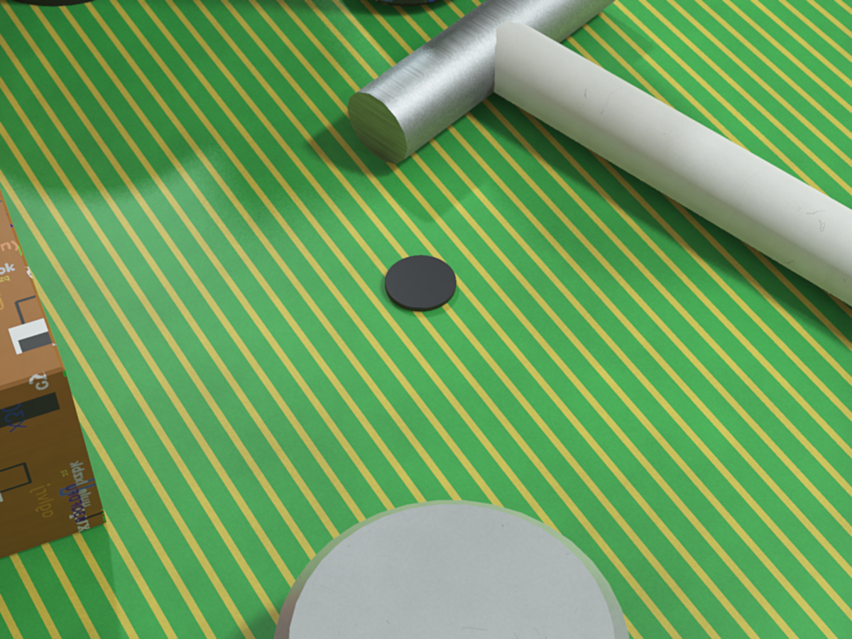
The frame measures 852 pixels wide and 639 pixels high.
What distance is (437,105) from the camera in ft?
1.753

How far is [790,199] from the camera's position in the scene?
0.498 metres

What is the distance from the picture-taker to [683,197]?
0.517m

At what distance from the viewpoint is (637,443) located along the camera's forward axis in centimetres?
47.0

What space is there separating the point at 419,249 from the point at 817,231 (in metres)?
0.122

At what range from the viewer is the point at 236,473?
464 millimetres

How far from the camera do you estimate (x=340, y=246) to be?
521 millimetres

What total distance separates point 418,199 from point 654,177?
0.076 metres

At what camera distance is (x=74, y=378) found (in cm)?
48.7

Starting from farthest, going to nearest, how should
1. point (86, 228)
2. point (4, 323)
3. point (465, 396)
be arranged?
point (86, 228), point (465, 396), point (4, 323)

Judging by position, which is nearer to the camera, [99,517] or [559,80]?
[99,517]

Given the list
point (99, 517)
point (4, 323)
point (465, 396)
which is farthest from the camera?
point (465, 396)

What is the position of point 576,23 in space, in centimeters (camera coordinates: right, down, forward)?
(5.2, -10.2, 57.3)

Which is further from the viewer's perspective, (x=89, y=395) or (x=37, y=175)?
(x=37, y=175)

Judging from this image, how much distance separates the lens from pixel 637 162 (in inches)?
20.60

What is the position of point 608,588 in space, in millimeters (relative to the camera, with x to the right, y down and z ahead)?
(44, 65, 402)

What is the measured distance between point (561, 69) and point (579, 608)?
206mm

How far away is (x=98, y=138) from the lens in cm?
55.3

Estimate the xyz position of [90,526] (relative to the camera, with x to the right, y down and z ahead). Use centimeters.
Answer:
(-9.1, 5.6, 45.1)

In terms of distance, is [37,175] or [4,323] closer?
[4,323]

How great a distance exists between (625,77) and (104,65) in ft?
0.594

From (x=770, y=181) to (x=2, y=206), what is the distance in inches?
8.91

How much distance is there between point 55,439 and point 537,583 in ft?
0.417
